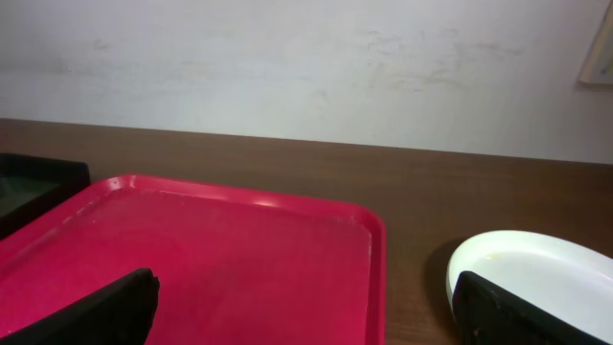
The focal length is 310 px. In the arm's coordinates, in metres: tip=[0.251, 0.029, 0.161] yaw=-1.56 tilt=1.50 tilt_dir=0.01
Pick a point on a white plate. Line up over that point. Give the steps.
White plate: pixel (548, 269)
Where the gripper would land: below the image
Offset right in the image ≈ 0.254 m
Offset up in the image ≈ 0.167 m
Image right, in the arm's axes = (cos(yaw), sin(yaw)) = (cos(-1.56), sin(-1.56)) = (0.011, -1.000)
Image up, in the arm's axes = (-sin(yaw), cos(yaw)) = (1.000, 0.011)
Move = offset right × image right + offset up × image up = 0.254 × (0.011, -1.000) + 0.167 × (1.000, 0.011) = (0.170, -0.252) m
New position = tip + move = (0.251, 0.029) + (0.170, -0.252) = (0.421, -0.223) m
Distance to move = √(0.170² + (-0.252)²) = 0.304 m
Lined up to begin with (within 0.02 m)? 0.304 ≥ 0.02, so no
